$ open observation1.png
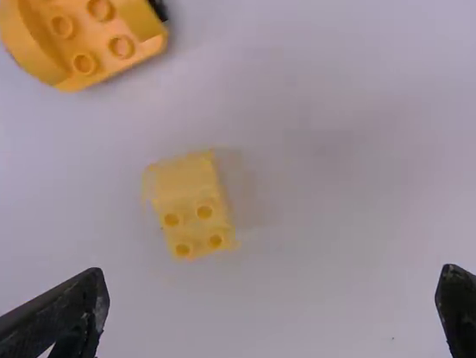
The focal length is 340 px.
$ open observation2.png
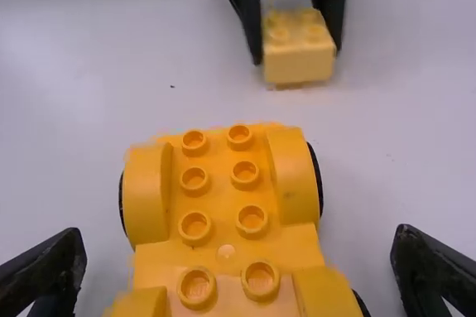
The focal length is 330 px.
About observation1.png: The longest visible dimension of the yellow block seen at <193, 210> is 5cm.
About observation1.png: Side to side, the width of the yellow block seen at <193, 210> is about 3cm.
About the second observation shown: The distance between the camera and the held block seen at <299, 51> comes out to 15cm.
